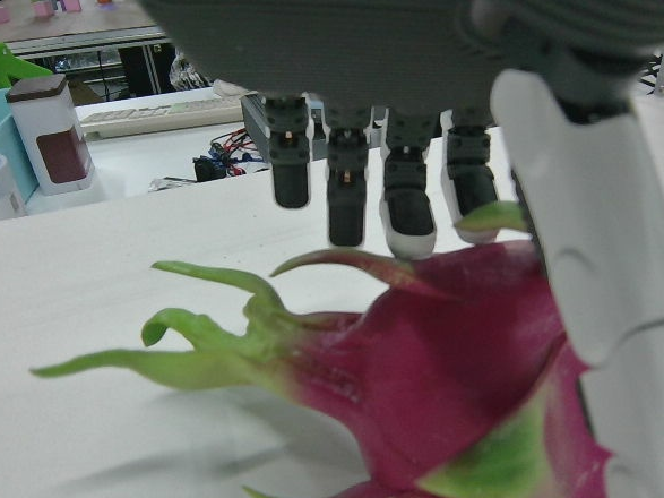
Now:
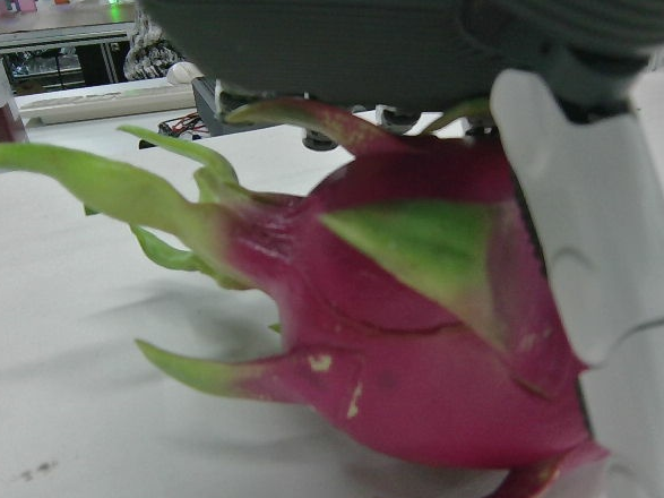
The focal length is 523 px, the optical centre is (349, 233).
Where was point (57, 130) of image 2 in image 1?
[114, 144]
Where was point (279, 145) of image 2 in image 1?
hidden
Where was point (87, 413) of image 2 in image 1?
[195, 456]
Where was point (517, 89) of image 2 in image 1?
on the gripper
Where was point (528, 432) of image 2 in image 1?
out of view
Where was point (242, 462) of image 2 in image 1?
out of view
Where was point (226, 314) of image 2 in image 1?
hidden
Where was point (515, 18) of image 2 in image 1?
on the gripper
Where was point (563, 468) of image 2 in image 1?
out of view
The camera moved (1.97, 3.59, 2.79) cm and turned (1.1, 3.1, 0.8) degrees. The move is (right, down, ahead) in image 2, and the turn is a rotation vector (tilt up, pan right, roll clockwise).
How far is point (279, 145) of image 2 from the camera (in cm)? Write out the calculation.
In image 1: hidden, so can't triangulate
Depth by eye ~ 43.8 cm
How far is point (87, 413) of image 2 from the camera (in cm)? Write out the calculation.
In image 1: (195, 456)
Lens distortion: small
Without the rotation = (195, 456) rotated by (-1.1, -3.1, -0.8) degrees = (166, 474)
Shift in x = 166 - 87 = 79 px
Pixels from centre = 166 - 349 = -183 px
Depth = (focal length * move right - pixels from centre * move ahead) / shift = (523 * 1.97 - (-183) * 2.79) / 79 = (1030.31 - (-510.57)) / 79 = 1540.88 / 79 = 19.5 cm
